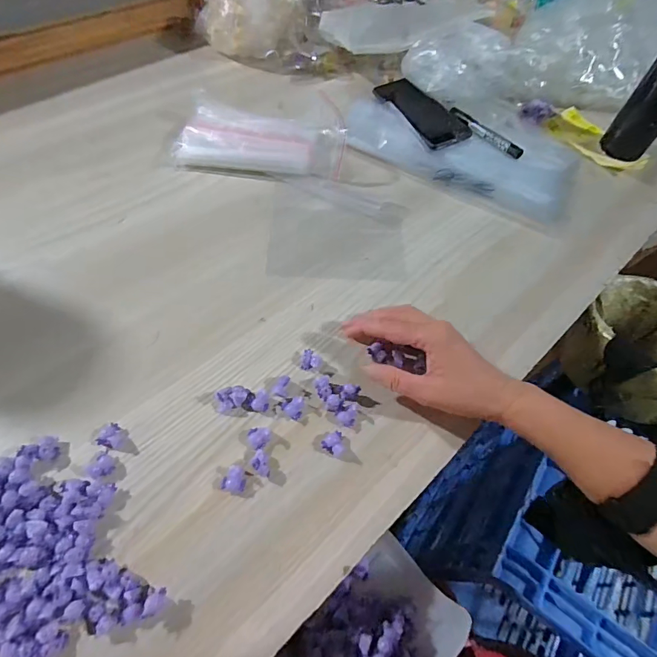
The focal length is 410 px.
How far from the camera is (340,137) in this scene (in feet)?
1.651

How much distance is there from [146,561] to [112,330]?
0.204 m

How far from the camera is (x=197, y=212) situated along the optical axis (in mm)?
474

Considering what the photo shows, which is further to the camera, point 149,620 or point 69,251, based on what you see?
point 69,251

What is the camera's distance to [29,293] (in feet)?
1.300

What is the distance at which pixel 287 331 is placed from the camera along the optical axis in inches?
15.89

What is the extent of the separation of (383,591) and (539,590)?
0.172 m

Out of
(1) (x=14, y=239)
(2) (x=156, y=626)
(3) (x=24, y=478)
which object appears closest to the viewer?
(2) (x=156, y=626)

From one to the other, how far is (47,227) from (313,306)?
29.7 cm

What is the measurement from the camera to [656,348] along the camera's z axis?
535 mm

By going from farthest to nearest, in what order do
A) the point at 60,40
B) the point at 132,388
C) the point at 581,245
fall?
the point at 60,40, the point at 581,245, the point at 132,388

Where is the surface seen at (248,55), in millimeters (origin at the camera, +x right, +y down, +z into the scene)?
(-130, -443, 658)

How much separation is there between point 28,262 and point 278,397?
29.4 centimetres

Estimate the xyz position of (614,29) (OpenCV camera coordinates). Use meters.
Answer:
(0.426, -0.444, 0.604)

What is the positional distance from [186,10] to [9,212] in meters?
0.505

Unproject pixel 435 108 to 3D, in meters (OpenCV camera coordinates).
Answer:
(0.165, -0.341, 0.629)

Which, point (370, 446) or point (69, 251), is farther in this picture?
point (69, 251)

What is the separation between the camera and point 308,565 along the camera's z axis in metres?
0.298

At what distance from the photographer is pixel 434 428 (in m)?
0.361

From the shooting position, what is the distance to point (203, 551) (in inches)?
11.67

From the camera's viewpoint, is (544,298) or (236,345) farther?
(544,298)

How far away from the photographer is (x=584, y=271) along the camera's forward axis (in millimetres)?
462

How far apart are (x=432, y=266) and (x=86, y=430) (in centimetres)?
37.8
